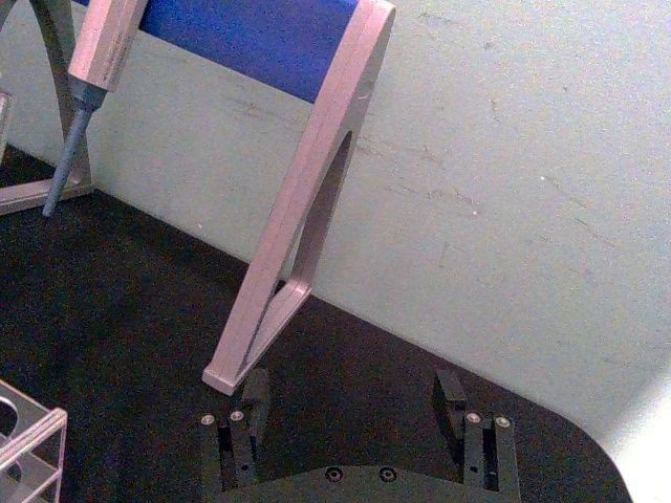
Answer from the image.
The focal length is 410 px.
- Depth to the surface at (517, 419), please. Tell me briefly.
- Close to 38.5 cm.
- is the surface at (519, 216) nearer to camera compared to the surface at (29, 136)
Write 1 for yes and 0 for no.
- 1
- Could you check which is nearer to the camera, the surface at (123, 478) or the surface at (421, 460)? Tell me briefly.
- The surface at (123, 478) is nearer the lens.
- How far would I have to move to get from the surface at (517, 419) to the surface at (421, 460) in a straight line? Tell me briefly.
- They're about 13.5 cm apart.
- depth of the surface at (253, 217)
Tell me briefly.
- Roughly 44.7 cm.
- Range to the surface at (40, 85)? Tell me briefly.
- It's 47.3 cm away.
- What distance is there between the surface at (253, 217) and the surface at (29, 136)? Tell me briefly.
- About 30.8 cm apart.
- How much distance lies between the surface at (519, 216) and the surface at (40, 85), point to point? Tell me briefly.
- Somewhere around 54.1 cm.
